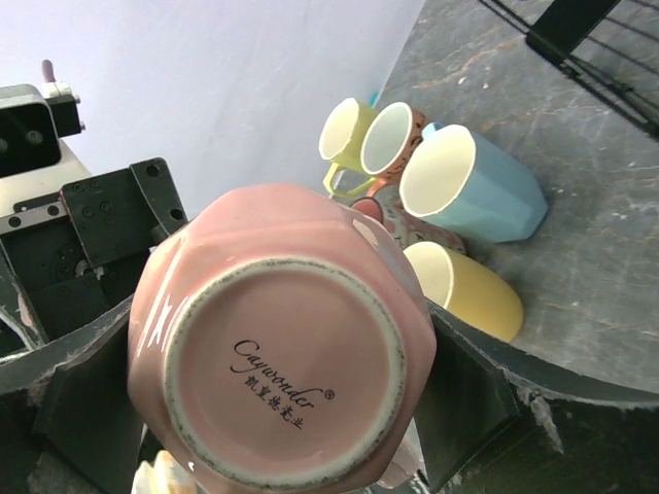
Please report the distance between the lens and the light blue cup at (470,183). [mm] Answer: 352 mm
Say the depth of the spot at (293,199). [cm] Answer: 10.3 cm
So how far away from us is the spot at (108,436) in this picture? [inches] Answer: 3.5 in
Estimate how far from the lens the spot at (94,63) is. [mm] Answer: 636 mm
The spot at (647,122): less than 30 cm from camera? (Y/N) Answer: N
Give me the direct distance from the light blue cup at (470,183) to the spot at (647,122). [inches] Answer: 5.7 in
